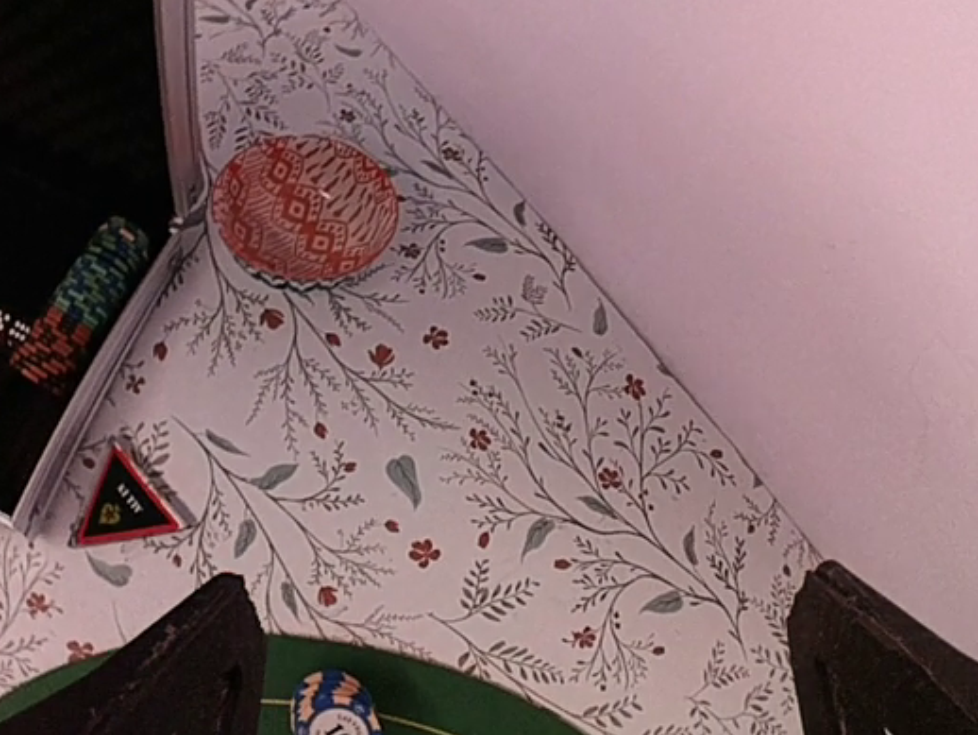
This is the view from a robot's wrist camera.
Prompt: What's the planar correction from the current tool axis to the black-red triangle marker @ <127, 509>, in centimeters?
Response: Left: 21.0 centimetres, then down: 14.4 centimetres.

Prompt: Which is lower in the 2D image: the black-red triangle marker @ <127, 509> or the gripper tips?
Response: The gripper tips.

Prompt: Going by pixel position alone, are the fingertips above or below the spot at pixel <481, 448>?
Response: Below.

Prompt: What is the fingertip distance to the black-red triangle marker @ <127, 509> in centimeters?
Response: 29.4 centimetres.

